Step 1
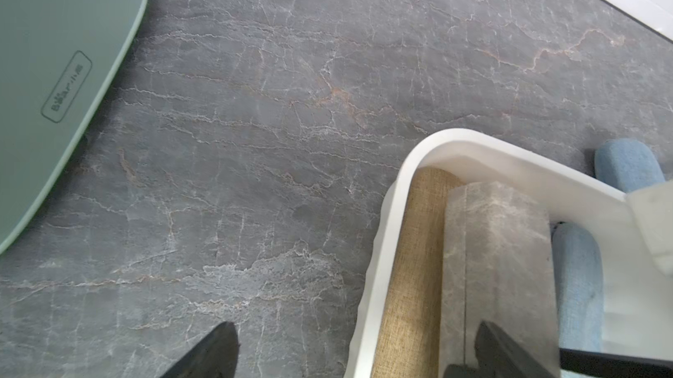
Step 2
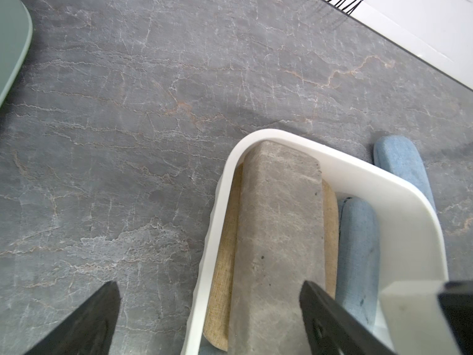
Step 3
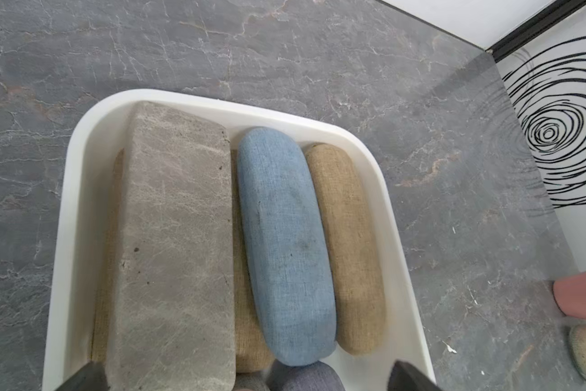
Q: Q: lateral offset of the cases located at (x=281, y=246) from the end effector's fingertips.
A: 0.021 metres right, more or less.
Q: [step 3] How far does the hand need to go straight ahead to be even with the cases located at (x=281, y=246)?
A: Around 0.104 metres forward.
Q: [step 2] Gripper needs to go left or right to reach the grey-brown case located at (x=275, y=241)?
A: Right for the grey-brown case located at (x=275, y=241).
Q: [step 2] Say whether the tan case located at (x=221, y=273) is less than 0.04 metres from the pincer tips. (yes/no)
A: No
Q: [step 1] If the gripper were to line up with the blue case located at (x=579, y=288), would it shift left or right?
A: Pretty sure it's right.
